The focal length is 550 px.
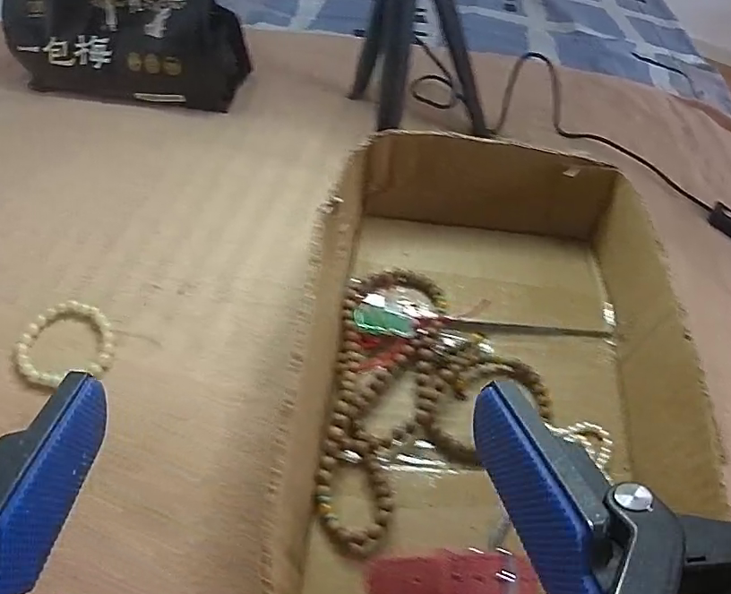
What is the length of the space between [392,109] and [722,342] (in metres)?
0.269

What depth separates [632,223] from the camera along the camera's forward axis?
29.0 cm

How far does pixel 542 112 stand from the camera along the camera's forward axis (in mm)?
450

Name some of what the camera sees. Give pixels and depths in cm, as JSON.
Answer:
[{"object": "red case", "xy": [451, 579], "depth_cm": 16.1}, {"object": "open cardboard box", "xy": [651, 269], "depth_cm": 26.6}]

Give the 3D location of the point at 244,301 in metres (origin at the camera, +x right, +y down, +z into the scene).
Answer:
(-0.068, 0.003, 0.304)

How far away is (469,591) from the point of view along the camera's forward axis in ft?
0.519

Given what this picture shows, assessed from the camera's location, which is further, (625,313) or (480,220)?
(480,220)

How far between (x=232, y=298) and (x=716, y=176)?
1.374 ft

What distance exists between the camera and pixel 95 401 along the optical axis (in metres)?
0.103

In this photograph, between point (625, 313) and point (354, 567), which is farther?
point (625, 313)

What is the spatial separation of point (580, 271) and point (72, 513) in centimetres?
30.9

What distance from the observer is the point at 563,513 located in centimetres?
8.0

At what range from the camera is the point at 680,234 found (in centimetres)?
36.4

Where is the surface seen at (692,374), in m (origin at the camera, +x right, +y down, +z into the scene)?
(0.150, 0.039, 0.219)

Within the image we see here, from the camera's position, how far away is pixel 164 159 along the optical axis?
382 mm

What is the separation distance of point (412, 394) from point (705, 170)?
1.159 feet

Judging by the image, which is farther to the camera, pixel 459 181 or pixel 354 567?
pixel 459 181

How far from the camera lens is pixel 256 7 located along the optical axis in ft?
1.920
